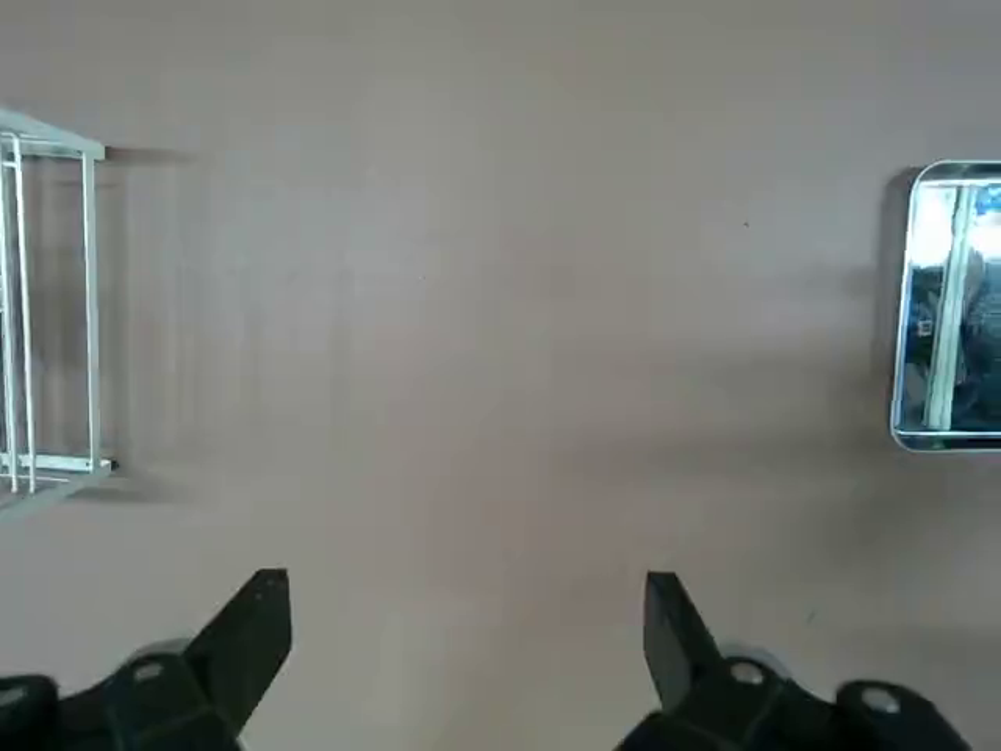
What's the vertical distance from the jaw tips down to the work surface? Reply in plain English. The drop is 42.7 centimetres.
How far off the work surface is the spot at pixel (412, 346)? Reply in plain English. It's 0.0 centimetres up.
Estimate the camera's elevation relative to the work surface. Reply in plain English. It's 57.4 centimetres up.
